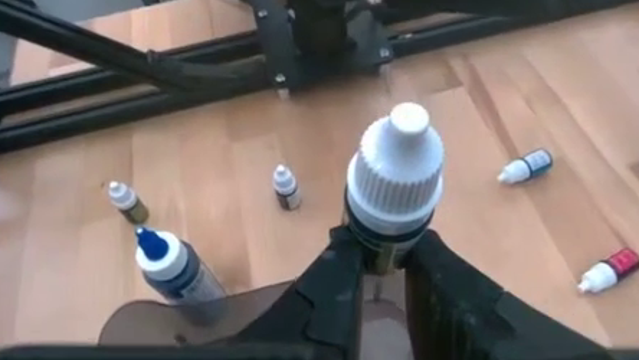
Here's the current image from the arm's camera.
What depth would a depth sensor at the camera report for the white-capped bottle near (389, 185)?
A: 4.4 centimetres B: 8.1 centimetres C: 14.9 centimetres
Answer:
B
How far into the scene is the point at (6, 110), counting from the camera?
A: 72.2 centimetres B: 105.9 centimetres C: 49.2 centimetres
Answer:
C
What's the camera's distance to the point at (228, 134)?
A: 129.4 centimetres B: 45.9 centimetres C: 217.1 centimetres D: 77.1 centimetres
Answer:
B
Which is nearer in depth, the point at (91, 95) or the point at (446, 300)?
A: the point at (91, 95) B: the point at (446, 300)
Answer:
B
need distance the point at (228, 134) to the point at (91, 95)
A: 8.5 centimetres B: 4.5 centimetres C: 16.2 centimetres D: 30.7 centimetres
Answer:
C
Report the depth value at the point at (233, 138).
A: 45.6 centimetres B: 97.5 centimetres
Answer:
A
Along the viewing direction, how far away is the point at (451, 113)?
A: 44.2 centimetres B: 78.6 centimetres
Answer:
A
